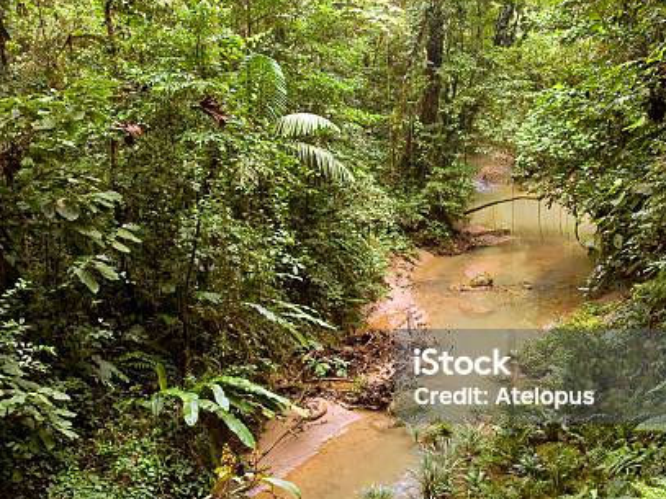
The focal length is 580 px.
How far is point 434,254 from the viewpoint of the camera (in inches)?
482

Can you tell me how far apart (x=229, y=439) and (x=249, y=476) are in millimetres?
543

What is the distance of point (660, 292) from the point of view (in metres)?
4.42

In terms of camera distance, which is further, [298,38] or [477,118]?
[477,118]

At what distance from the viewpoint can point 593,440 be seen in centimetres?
450

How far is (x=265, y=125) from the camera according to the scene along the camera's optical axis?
650cm

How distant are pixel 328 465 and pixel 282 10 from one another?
7.13 meters

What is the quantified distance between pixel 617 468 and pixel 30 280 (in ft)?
12.9

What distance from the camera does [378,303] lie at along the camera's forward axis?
8.78m

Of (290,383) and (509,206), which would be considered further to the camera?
(509,206)

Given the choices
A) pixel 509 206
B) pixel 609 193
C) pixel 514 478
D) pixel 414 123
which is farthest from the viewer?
pixel 509 206

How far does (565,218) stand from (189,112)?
45.4 feet

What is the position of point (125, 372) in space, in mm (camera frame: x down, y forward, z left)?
(987, 4561, 1672)

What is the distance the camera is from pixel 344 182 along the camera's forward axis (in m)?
8.64

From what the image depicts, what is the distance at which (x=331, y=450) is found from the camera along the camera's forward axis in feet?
18.5

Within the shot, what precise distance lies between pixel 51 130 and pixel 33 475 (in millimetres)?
2257

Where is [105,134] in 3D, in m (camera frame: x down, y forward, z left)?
(-0.92, 4.60, 1.83)

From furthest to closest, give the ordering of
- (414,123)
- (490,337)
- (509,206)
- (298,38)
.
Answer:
(509,206)
(414,123)
(298,38)
(490,337)

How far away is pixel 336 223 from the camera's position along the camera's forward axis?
340 inches

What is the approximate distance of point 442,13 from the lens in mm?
12848

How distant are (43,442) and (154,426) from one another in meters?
1.00

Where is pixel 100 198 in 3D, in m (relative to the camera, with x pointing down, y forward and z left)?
(-0.35, 3.91, 1.59)

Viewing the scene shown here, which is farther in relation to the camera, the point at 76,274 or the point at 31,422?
the point at 76,274
